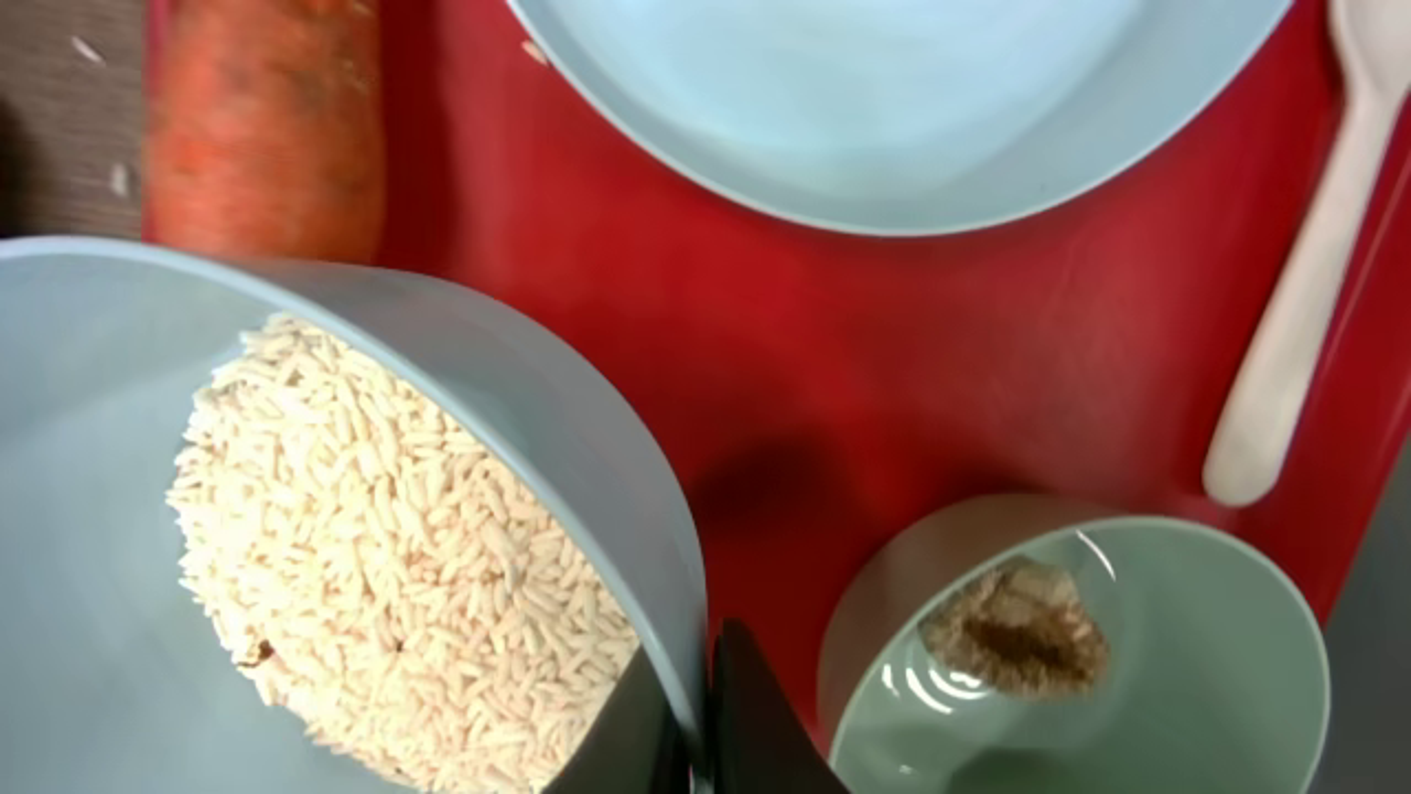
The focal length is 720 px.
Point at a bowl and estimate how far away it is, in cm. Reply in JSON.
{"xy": [1202, 715], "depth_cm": 18.5}
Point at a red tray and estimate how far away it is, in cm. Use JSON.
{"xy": [865, 378], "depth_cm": 17.7}
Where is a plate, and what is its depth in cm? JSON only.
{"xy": [878, 117], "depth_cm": 16.0}
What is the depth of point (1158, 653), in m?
0.195
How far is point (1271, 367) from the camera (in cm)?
18.1
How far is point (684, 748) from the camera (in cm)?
7.0
